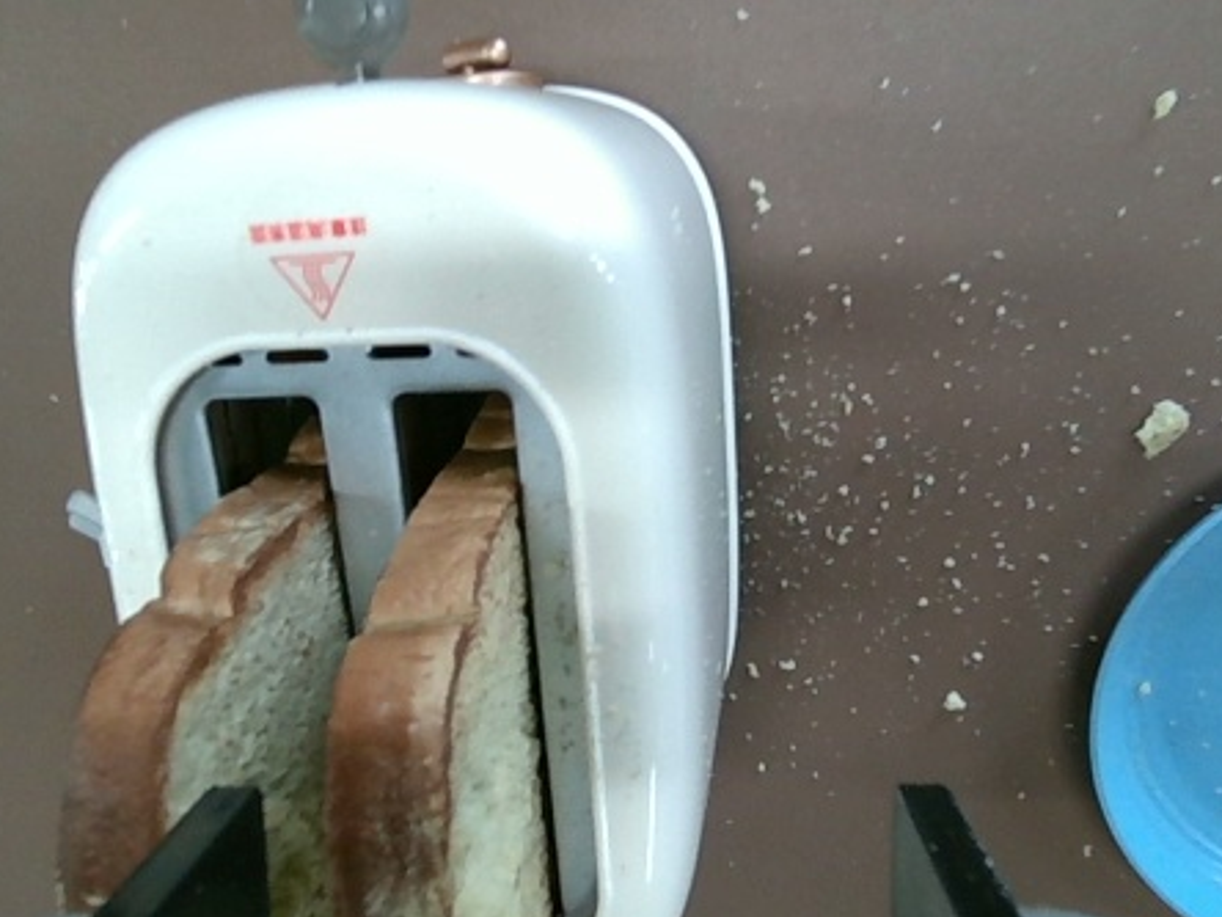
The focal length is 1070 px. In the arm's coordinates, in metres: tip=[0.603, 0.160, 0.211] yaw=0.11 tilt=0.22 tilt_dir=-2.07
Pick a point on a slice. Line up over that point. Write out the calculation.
Slice: at (436, 791)
Spot straight below the gripper: (638, 626)
Offset right in the image ≈ -0.022 m
Offset up in the image ≈ 0.005 m, after correcting for the viewing angle (in raw pixels, the point is below the landing spot)
Image right, in the arm's axes = (cos(yaw), sin(yaw)) = (cos(0.11), sin(0.11)) = (0.994, 0.110)
Image up, in the arm's axes = (-sin(yaw), cos(yaw)) = (-0.110, 0.994)
Move = offset right · image right + offset up · image up = -0.022 · (0.994, 0.110) + 0.005 · (-0.110, 0.994) = (-0.022, 0.003) m
Target = tip + move = (0.603, 0.160) + (-0.022, 0.003) = (0.581, 0.163) m
Length of the move = √((-0.022)² + 0.003²) = 0.022 m
Lined up to begin with (within 0.02 m)? 0.022 ≥ 0.02, so no
